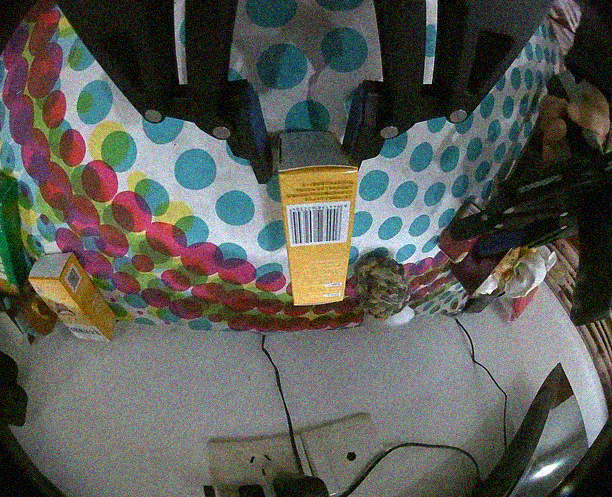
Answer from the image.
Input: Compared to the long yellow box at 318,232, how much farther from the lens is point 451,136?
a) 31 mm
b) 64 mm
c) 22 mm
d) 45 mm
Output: d
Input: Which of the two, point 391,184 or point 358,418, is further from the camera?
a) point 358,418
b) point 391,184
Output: a
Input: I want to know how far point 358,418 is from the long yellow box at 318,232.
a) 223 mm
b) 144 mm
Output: a
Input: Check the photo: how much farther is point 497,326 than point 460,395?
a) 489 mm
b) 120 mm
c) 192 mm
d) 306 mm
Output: c
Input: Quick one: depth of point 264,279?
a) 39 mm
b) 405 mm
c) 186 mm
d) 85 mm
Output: c
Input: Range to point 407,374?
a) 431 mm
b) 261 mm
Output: b
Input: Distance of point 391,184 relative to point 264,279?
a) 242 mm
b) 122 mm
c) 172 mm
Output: b
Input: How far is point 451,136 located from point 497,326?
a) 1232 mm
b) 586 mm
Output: b
